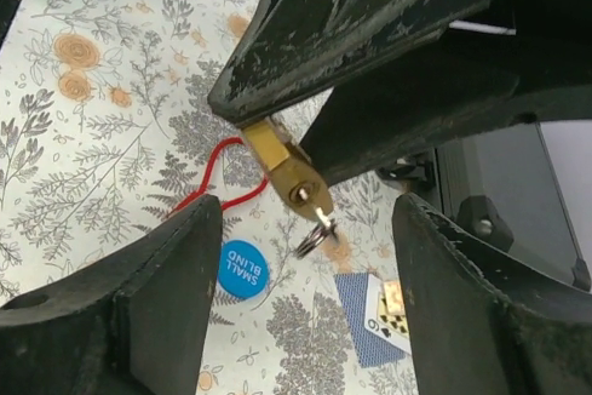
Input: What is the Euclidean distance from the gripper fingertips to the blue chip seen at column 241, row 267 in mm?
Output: Around 307mm.
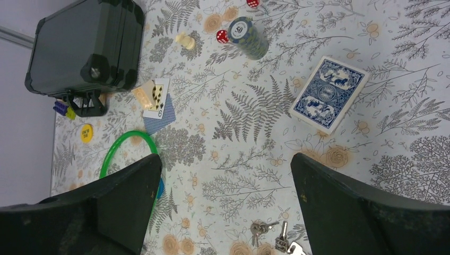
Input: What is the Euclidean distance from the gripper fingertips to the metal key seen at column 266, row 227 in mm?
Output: Around 232mm.
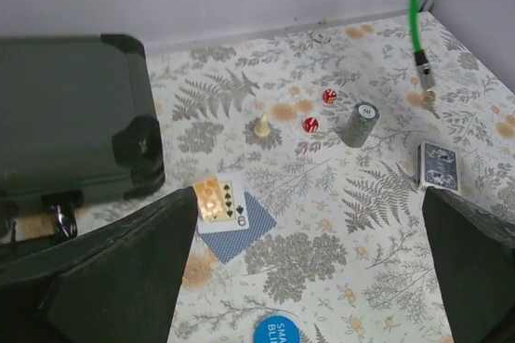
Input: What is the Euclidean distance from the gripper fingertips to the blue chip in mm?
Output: Around 343mm.
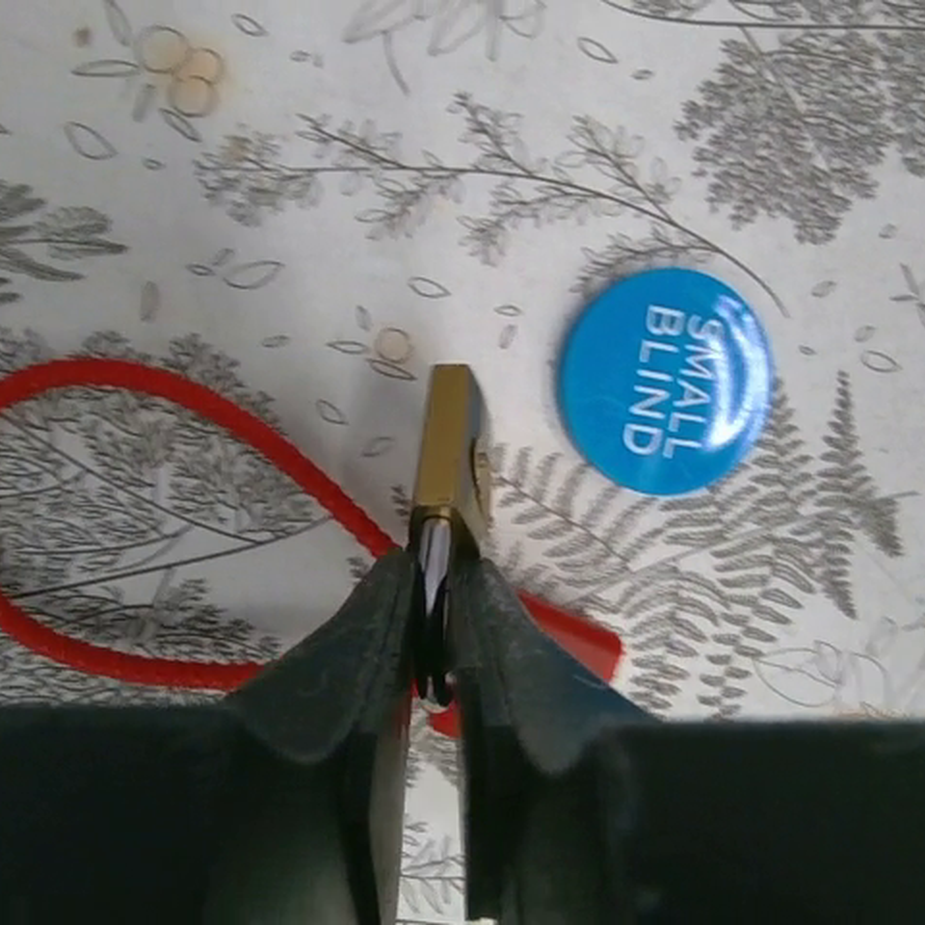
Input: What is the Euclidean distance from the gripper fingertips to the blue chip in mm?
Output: Around 73mm.
